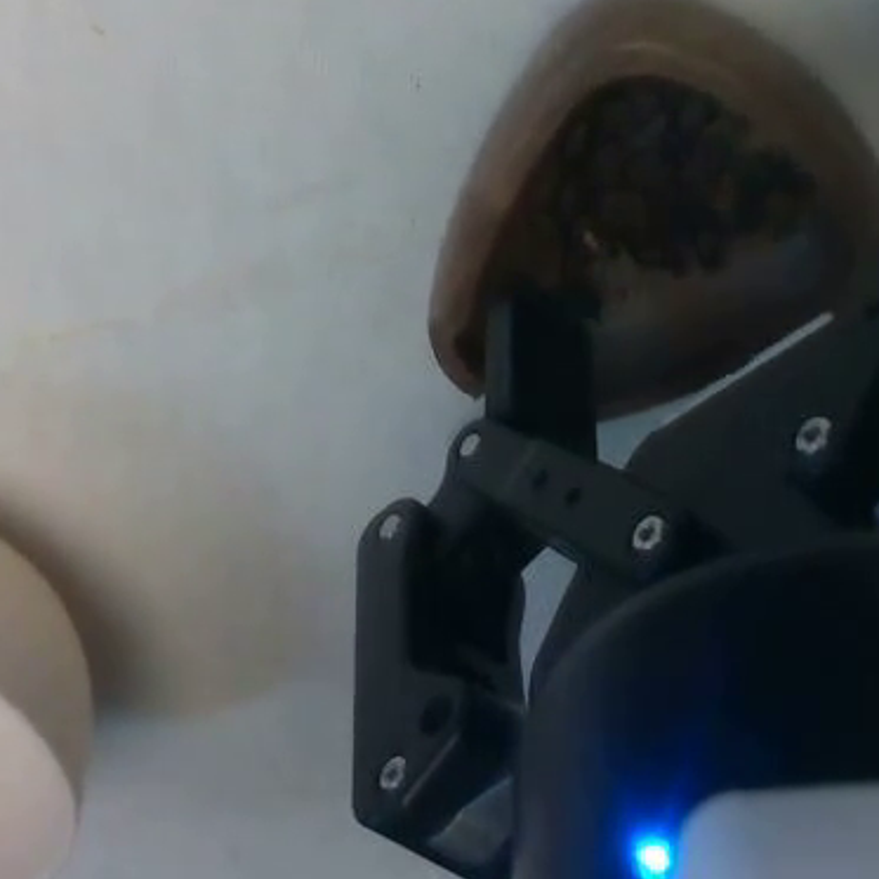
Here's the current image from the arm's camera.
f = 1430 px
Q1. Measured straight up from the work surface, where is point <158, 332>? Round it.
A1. 0 centimeters

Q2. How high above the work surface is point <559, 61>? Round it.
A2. 2 centimeters

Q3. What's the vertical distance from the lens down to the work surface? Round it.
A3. 24 centimeters

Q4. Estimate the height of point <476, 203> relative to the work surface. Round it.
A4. 2 centimeters

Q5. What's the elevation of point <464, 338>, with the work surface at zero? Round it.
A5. 2 centimeters

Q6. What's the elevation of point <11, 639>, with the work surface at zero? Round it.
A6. 4 centimeters

